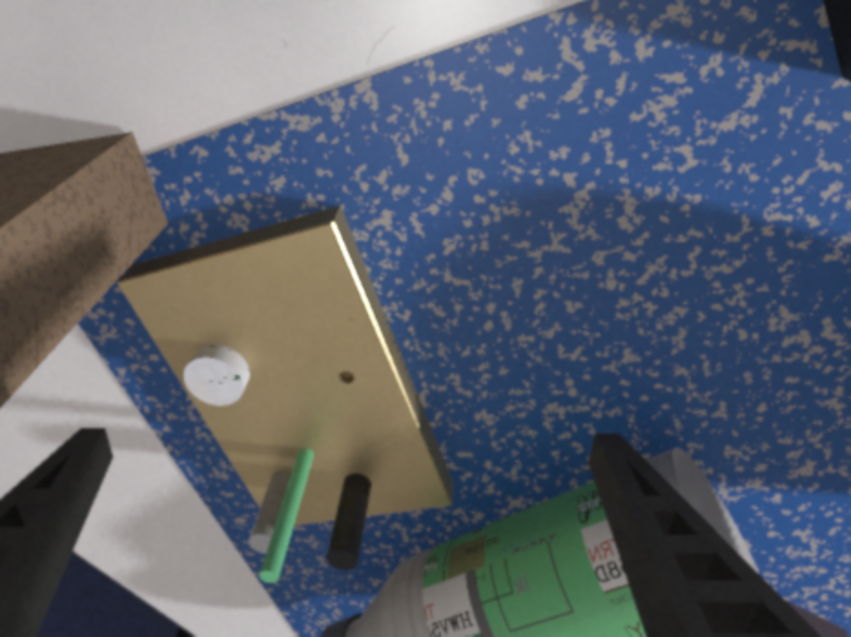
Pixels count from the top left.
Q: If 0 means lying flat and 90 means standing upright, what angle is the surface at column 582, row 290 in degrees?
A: About 0 deg
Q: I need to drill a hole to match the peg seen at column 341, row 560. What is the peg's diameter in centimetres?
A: About 1.0 cm
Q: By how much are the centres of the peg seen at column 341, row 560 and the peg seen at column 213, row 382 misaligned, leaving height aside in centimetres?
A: About 6.4 cm
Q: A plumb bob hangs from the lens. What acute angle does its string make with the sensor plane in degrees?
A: About 56 deg
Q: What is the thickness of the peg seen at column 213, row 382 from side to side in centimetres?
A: About 1.9 cm
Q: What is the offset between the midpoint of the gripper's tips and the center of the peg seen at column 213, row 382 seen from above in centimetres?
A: About 7.0 cm
